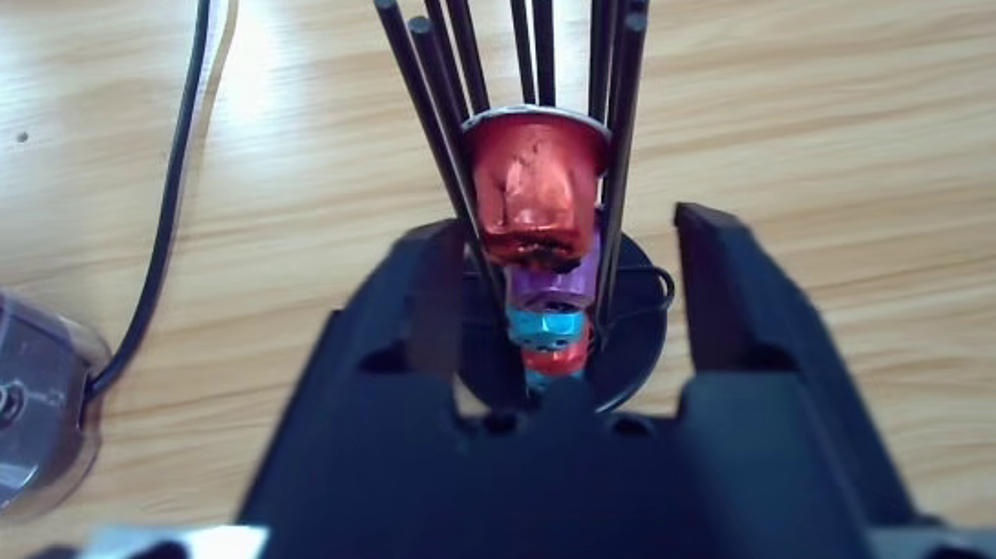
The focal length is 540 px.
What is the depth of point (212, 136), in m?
0.324
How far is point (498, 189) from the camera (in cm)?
11.0
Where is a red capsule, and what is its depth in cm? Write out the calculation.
Pixel: (540, 158)
Edge pixels: (522, 266), (540, 108)
Size in the image = sqrt((540 - 522)^2 + (266 - 108)^2) = 159 px
Actual size: about 3.3 cm
Distance = focal length * actual size / size in the image = 540 * 3.3 / 159 = 11.2 cm
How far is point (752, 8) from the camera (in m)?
0.366
